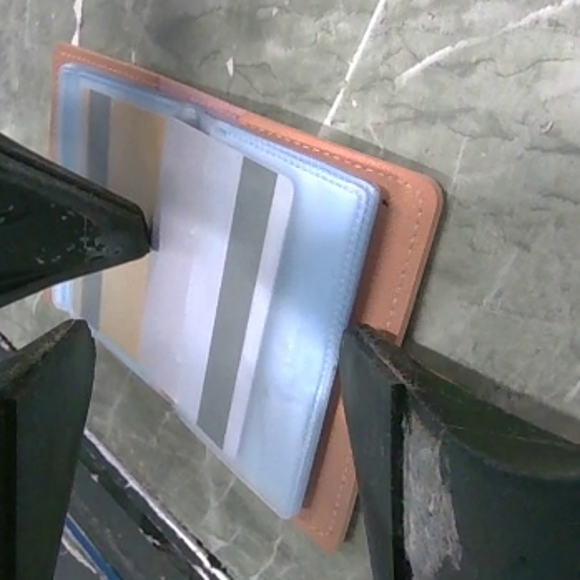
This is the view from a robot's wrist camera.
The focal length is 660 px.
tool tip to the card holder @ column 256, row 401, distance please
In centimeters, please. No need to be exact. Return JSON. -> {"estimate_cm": 4}
